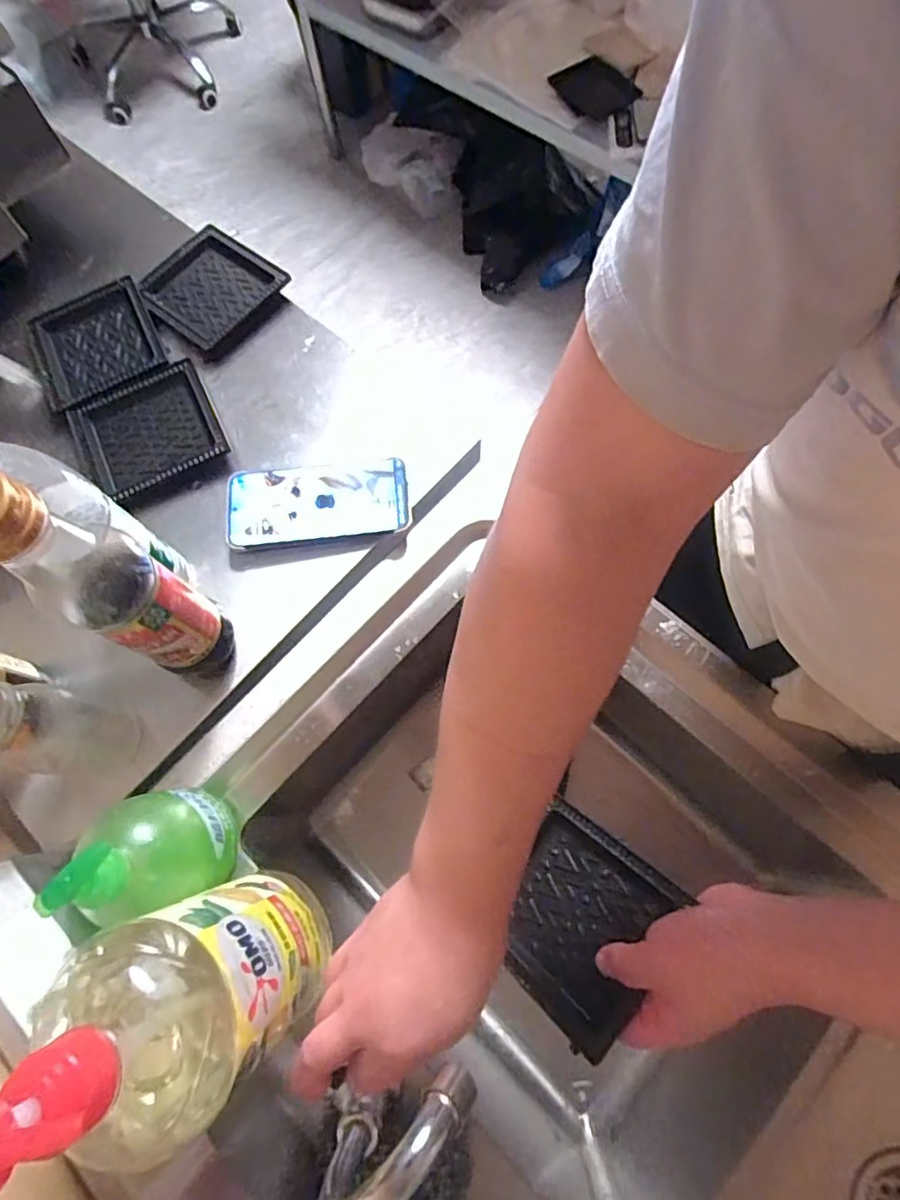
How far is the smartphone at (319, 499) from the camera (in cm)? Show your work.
Opposite edges: (226, 513), (408, 496)
Actual size across the line of sight: about 16.7 cm
Apparent size = sqrt((408 - 226)^2 + (513 - 496)^2) = 183 px
Focal length: about 580 px
Distance = focal length * actual size / apparent size = 580 * 16.7 / 183 = 52.9 cm
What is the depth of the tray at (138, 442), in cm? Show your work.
Opposite edges: (86, 469), (215, 410)
Actual size across the line of sight: about 13.8 cm
Apparent size = sqrt((215 - 86)^2 + (469 - 410)^2) = 142 px
Distance = focal length * actual size / apparent size = 580 * 13.8 / 142 = 56.4 cm
